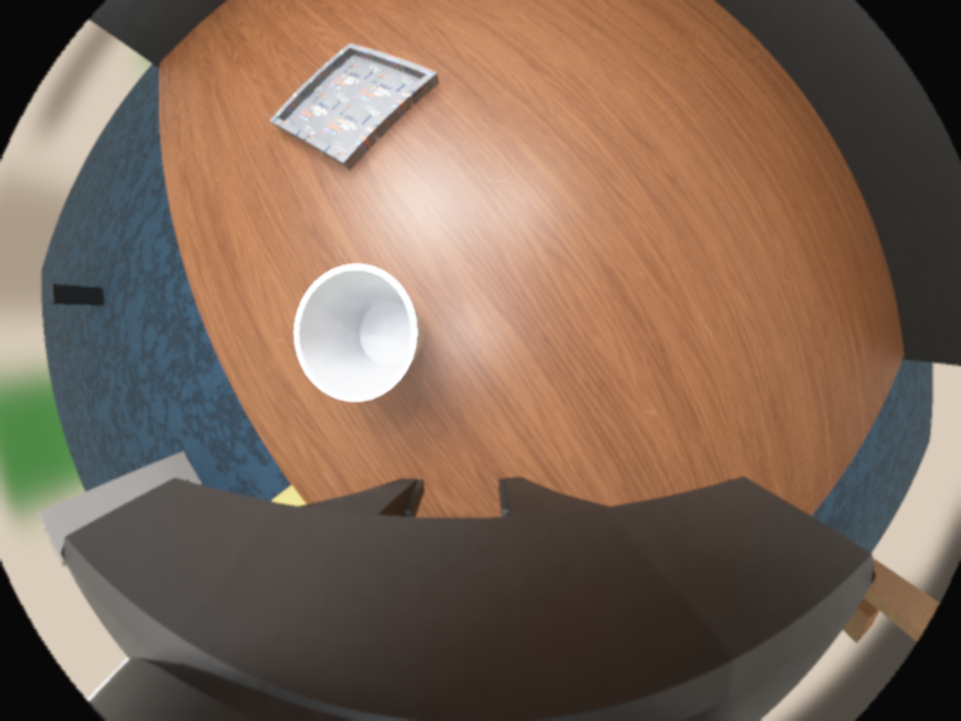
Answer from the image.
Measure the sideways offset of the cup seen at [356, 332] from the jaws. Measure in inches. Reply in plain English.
Approximately 3.8 inches left.

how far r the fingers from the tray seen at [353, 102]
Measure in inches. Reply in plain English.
approx 14.2 inches

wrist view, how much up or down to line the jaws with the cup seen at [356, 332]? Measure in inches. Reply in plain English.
That's 2.1 inches up, gripper frame.

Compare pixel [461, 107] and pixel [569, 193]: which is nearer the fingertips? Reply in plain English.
Go with pixel [569, 193].

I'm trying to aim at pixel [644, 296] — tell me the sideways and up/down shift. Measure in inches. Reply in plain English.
Needs 5.9 inches right and 3.4 inches up to point at pixel [644, 296].

